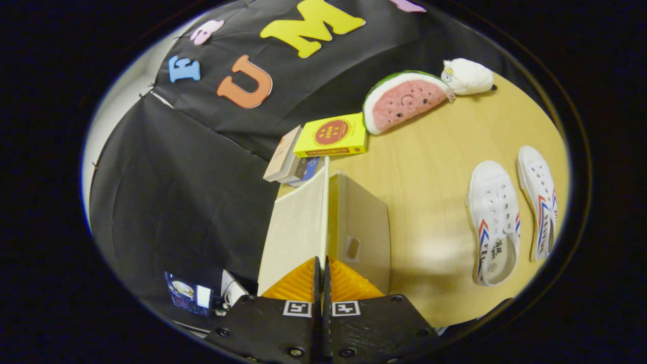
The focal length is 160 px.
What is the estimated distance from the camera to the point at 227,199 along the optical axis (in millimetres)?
918

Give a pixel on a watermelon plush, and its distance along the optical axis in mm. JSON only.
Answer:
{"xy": [405, 99], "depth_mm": 344}

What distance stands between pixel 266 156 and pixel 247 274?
99.0 centimetres

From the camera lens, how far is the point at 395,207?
1.092 ft

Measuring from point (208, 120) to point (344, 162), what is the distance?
3.241 ft

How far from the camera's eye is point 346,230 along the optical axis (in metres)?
0.200

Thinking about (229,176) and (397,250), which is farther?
(229,176)

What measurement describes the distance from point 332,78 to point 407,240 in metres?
0.726

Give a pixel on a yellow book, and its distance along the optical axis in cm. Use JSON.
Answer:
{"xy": [332, 136], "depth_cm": 52.8}

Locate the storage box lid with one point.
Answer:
[296, 227]

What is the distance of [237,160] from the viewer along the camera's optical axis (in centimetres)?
97.9

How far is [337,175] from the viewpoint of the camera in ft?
0.792

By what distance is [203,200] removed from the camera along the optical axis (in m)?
0.818

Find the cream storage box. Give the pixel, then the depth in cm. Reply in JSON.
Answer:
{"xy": [361, 227], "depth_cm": 22.8}

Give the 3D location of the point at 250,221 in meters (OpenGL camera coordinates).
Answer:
(-0.489, -0.296, -0.995)

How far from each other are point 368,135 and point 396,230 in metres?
0.363

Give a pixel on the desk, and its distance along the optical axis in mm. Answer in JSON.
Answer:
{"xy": [429, 166], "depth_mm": 315}

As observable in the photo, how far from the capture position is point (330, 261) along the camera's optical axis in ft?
0.421

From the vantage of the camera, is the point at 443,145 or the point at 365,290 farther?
the point at 443,145

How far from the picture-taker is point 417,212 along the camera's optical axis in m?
0.288

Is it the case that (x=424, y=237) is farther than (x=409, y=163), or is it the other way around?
(x=409, y=163)

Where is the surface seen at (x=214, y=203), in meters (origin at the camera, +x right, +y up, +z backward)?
(-0.690, -0.153, -0.862)
